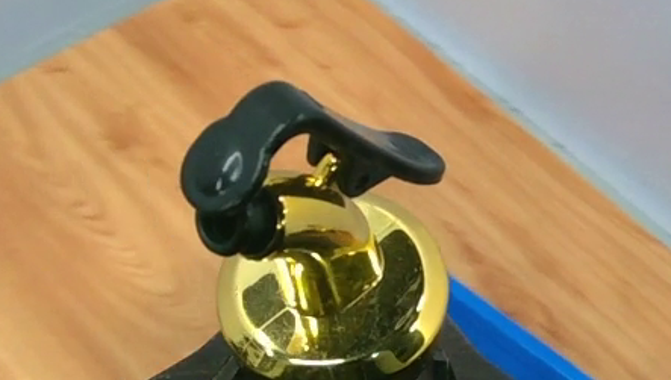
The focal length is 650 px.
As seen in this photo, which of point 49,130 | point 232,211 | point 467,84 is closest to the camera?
point 232,211

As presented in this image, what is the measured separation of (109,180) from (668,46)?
430 mm

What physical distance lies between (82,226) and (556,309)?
364mm

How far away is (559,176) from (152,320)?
1.163 ft

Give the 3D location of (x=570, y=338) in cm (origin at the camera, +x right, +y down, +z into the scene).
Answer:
(17.9, 11.3, 47.9)

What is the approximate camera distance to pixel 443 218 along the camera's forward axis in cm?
52.6

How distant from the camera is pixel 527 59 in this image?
1.867ft

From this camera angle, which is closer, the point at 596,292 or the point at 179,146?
the point at 596,292

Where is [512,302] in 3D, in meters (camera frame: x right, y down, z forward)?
(0.137, 0.087, 0.491)

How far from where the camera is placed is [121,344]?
44.8 centimetres

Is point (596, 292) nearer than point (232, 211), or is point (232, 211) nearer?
point (232, 211)

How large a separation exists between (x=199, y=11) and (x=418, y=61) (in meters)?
0.208

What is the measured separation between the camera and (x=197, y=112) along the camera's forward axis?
1.831ft

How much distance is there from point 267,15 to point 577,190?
32.6cm

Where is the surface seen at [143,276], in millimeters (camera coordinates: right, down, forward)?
(-138, 63, 476)

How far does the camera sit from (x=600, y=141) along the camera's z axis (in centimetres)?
55.9

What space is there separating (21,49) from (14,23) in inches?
0.97

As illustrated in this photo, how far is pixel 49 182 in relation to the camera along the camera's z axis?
0.509 m

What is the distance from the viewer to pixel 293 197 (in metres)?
0.096

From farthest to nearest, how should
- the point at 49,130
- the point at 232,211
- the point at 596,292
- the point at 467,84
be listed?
the point at 467,84, the point at 49,130, the point at 596,292, the point at 232,211

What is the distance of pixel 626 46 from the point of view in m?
0.490

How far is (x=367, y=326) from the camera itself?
0.101 metres

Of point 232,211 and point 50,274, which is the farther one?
point 50,274
